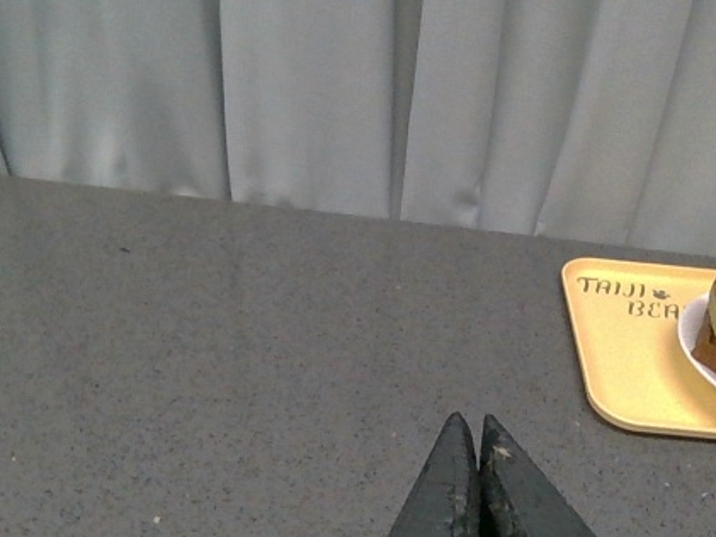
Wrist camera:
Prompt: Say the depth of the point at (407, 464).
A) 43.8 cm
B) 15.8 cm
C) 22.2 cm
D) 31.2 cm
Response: A

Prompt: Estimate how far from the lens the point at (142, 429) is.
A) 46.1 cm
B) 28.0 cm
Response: A

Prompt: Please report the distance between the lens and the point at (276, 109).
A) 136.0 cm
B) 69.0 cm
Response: B

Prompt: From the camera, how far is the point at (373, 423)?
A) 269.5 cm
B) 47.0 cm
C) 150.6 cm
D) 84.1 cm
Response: B

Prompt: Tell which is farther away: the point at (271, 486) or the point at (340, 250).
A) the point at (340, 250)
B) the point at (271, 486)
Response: A

